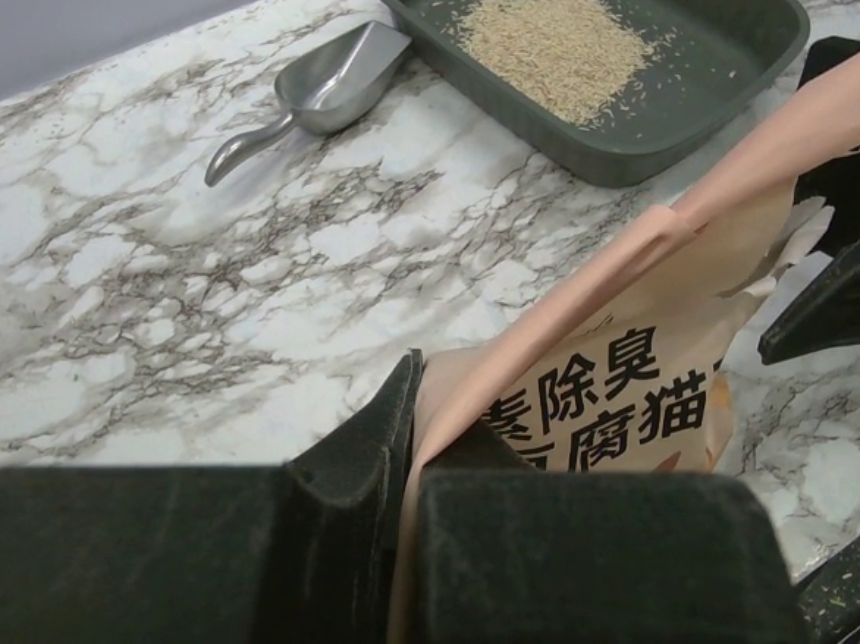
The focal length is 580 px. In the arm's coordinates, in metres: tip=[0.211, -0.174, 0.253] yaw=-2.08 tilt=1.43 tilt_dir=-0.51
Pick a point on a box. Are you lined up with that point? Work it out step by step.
Box: pixel (622, 156)
Going straight down, the gripper lands at: (459, 533)
Gap right in the image ≈ 0.123 m
Gap up in the image ≈ 0.241 m
Image right, in the arm's axes = (cos(yaw), sin(yaw)) = (cos(-2.08), sin(-2.08)) = (-0.487, -0.873)
Image up, in the arm's axes = (-sin(yaw), cos(yaw)) = (0.873, -0.487)
Move = gap right · image right + gap up · image up = 0.123 · (-0.487, -0.873) + 0.241 · (0.873, -0.487) = (0.150, -0.225) m
Target = tip + move = (0.211, -0.174) + (0.150, -0.225) = (0.361, -0.399) m
Length of the move = √(0.150² + (-0.225)²) = 0.270 m
Lined up (within 0.02 m)? 0.270 ≥ 0.02, so no
